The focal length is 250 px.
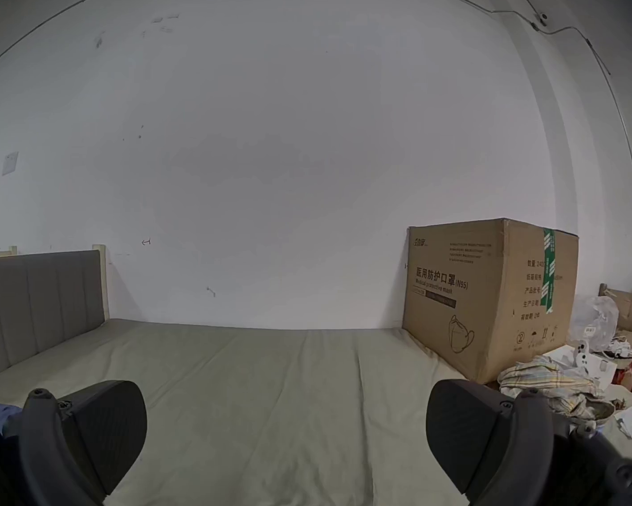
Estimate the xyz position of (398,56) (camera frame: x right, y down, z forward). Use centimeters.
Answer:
(51.3, -113.5, 115.1)

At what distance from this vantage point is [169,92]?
3.232 ft

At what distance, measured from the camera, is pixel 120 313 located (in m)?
0.98

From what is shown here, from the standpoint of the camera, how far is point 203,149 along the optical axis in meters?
1.03

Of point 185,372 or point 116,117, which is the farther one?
point 116,117

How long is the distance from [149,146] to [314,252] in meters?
0.95

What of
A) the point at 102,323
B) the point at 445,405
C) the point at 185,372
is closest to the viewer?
the point at 445,405

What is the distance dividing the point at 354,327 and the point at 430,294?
15.44 inches

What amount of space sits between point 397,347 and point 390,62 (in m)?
1.46

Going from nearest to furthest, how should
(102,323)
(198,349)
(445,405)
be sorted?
1. (445,405)
2. (198,349)
3. (102,323)

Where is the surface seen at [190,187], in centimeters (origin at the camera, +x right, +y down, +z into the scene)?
(-55.8, -30.2, 102.7)

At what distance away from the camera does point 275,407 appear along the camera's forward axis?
511 millimetres

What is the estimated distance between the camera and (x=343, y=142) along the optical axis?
44.20 inches

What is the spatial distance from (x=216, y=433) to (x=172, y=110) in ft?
4.38

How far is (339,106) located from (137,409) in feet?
4.32

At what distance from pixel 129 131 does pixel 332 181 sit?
3.491 ft

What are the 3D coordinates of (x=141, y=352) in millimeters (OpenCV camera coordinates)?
(-587, 339, 674)

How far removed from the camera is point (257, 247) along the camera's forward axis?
1081 millimetres

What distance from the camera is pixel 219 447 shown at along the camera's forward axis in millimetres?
353

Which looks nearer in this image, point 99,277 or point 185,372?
point 185,372

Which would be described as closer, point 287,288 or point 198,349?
point 198,349

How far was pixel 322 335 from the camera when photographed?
104.2 cm

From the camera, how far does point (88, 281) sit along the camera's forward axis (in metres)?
0.81
